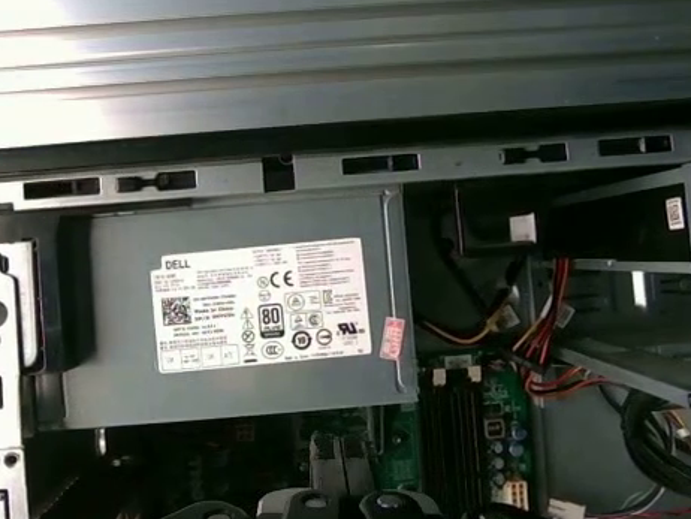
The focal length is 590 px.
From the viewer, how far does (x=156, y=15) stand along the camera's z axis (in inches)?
14.43

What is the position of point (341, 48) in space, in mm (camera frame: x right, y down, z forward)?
(-3, -135, 375)

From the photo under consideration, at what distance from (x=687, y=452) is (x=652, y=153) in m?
0.204

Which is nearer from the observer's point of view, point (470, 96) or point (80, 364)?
point (80, 364)

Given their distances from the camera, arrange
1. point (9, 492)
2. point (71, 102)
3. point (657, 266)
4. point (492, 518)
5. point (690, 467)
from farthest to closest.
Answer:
point (71, 102) > point (690, 467) > point (657, 266) > point (9, 492) > point (492, 518)

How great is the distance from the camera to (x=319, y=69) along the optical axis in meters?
0.374

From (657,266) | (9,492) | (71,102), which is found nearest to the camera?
(9,492)

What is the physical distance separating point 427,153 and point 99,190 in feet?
0.382

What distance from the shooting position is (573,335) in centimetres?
36.9

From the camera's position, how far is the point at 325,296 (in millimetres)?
219

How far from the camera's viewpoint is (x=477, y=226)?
0.227m

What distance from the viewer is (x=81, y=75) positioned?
36.3 cm

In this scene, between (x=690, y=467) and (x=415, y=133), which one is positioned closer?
(x=415, y=133)

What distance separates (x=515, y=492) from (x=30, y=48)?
408 mm

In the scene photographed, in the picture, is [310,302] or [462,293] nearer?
[310,302]

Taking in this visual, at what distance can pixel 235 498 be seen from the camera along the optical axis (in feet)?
1.166

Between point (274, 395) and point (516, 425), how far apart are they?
0.207 metres

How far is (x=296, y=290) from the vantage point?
218mm

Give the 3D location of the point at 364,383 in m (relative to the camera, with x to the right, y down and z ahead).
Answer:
(0.007, 0.045, 0.220)

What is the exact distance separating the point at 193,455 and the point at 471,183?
0.240m

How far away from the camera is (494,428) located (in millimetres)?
364

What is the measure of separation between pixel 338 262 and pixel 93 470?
179 mm

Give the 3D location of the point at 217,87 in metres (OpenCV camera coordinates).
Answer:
(-0.082, -0.110, 0.370)
